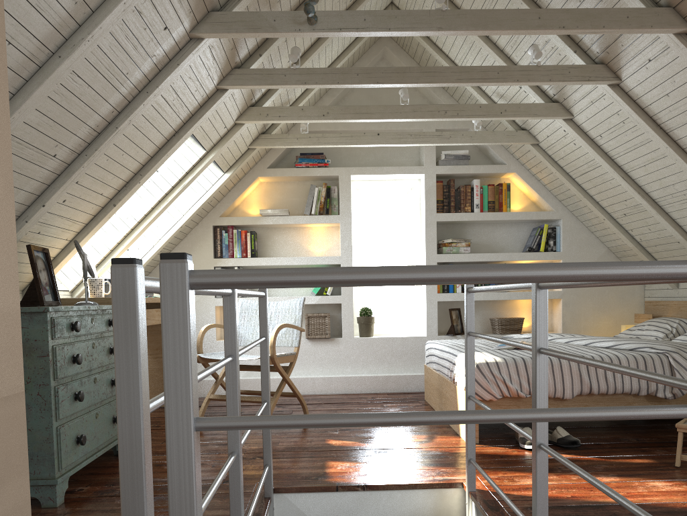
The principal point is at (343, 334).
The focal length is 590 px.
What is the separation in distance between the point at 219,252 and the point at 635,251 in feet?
10.6

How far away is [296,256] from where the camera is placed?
502 cm

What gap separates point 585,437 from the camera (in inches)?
125

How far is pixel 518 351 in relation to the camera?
3318 millimetres

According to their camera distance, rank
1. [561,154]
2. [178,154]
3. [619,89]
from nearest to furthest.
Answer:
1. [619,89]
2. [178,154]
3. [561,154]

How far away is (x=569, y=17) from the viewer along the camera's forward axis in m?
2.47

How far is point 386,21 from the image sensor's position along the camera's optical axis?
245 cm

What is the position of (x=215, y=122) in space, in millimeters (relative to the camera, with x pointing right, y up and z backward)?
(-741, 1221, -3401)

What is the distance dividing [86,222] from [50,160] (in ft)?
2.43

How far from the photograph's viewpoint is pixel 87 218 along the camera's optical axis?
10.0 feet

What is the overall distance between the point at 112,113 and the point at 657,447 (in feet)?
9.70

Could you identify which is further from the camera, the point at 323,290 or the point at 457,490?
the point at 323,290

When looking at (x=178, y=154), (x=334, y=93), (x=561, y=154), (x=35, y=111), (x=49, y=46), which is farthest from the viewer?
(x=334, y=93)

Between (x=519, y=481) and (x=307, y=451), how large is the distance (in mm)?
1073

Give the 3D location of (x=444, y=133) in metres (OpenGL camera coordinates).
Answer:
(0.73, 1.45, -4.26)

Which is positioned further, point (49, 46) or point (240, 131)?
point (240, 131)

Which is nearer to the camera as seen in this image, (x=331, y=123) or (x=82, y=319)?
(x=82, y=319)

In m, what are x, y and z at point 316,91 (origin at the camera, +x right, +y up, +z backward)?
(-0.20, 1.79, -4.34)

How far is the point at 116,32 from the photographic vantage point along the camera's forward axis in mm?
2061

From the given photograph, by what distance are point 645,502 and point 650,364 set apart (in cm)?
109

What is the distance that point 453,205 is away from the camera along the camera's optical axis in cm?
486

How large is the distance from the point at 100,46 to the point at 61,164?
0.59 meters

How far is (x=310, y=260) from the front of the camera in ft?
15.8
